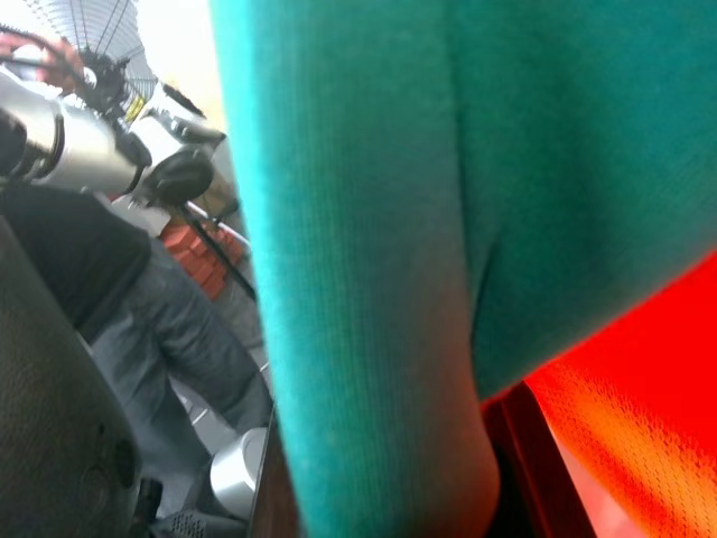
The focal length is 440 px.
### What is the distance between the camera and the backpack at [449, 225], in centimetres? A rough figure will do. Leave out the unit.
5

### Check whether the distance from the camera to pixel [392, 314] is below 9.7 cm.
Yes

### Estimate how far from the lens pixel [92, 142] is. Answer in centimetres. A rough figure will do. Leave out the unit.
31

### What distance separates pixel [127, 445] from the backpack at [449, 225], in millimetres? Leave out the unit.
254

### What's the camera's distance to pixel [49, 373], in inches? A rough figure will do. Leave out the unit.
8

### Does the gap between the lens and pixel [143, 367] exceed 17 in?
Yes

